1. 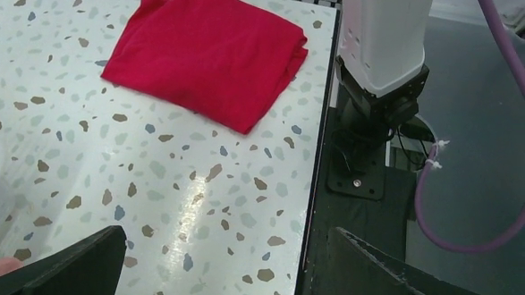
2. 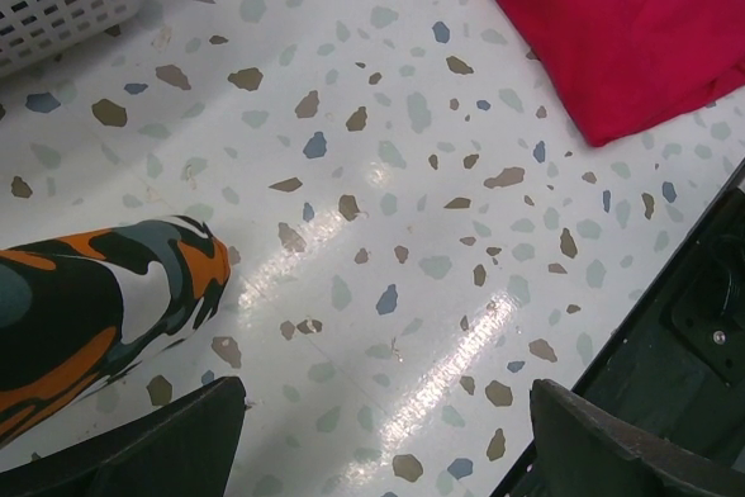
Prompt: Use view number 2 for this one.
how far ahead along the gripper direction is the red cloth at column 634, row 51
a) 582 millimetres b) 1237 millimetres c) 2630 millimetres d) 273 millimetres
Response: d

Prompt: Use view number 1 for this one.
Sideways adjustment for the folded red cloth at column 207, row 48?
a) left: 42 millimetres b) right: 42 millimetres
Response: a

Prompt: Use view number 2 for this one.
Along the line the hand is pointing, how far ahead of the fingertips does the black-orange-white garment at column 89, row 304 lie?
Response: 5 millimetres

